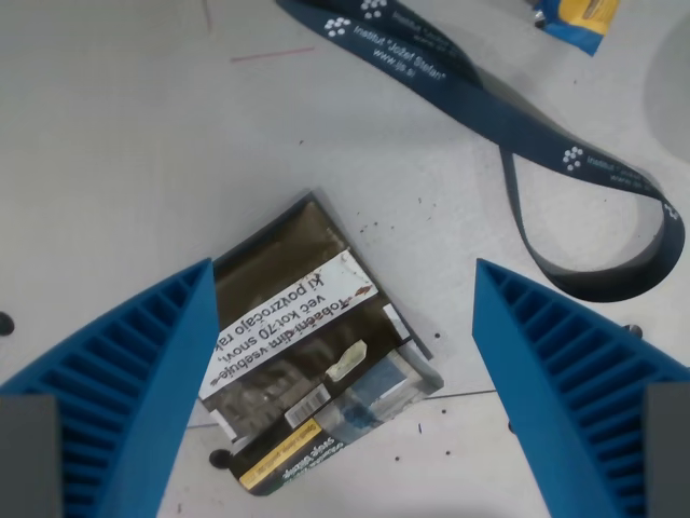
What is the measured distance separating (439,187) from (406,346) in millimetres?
101

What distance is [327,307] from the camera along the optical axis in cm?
40.6

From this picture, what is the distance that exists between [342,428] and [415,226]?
138 millimetres

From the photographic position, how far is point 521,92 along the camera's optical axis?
0.360m

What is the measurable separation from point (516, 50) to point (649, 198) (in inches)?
4.76

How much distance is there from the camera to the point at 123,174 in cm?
37.6

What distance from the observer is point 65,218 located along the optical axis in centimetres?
38.7

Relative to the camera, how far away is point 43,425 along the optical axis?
87mm

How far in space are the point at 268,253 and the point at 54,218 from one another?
4.99 inches

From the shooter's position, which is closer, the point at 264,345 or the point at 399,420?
the point at 264,345

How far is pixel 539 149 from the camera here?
1.169ft

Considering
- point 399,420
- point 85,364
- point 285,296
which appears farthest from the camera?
point 399,420

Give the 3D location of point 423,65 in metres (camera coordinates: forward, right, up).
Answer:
(0.342, 0.039, 0.105)

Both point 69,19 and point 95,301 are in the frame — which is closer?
point 69,19

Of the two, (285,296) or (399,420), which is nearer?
(285,296)

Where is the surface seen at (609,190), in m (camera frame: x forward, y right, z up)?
(0.385, 0.153, 0.044)

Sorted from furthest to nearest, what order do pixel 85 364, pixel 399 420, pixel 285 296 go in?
1. pixel 399 420
2. pixel 285 296
3. pixel 85 364

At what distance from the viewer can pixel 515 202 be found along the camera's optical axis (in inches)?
15.01

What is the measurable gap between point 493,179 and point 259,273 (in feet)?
0.493

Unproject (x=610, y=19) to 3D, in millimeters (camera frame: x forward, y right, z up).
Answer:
(326, 130, 122)

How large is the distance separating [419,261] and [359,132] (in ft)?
0.293

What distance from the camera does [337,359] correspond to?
0.412 metres

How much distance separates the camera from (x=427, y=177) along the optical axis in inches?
14.94
